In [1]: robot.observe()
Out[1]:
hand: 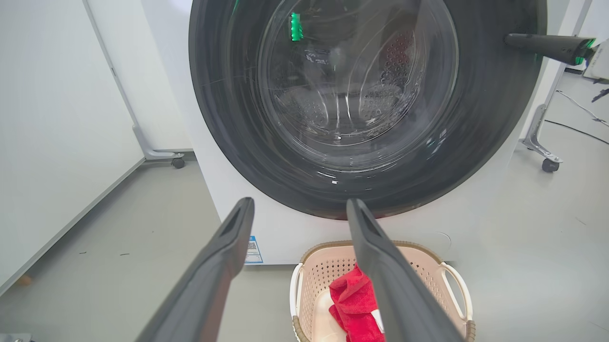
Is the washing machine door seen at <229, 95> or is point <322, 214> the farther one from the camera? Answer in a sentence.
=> Depth comparison of the washing machine door seen at <229, 95> and point <322, 214>: the farther is point <322, 214>.
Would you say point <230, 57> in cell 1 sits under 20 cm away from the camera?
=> no
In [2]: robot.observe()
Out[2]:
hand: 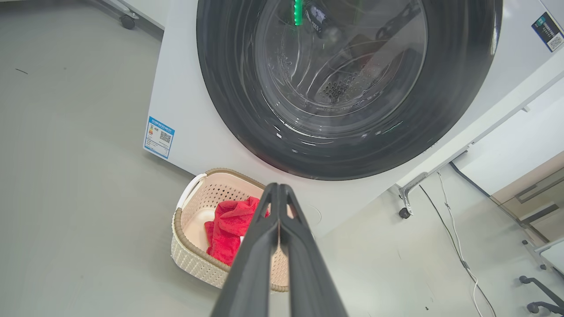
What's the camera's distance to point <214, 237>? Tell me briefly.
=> The depth of point <214, 237> is 42.7 cm.
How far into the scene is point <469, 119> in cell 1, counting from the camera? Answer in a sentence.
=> The photo places point <469, 119> in cell 1 at a depth of 33.0 cm.
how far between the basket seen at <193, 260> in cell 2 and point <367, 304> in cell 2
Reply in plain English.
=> Straight-line distance, the basket seen at <193, 260> in cell 2 to point <367, 304> in cell 2: 55.3 cm.
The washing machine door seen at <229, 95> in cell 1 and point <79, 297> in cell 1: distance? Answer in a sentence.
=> Point <79, 297> in cell 1 lies at a distance from the washing machine door seen at <229, 95> in cell 1 of about 64.9 cm.
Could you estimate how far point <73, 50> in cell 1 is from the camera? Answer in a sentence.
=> The estimated depth of point <73, 50> in cell 1 from the camera is 77.5 cm.
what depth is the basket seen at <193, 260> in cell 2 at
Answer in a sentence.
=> Seen from the camera, the basket seen at <193, 260> in cell 2 lies at a depth of 33.5 cm.
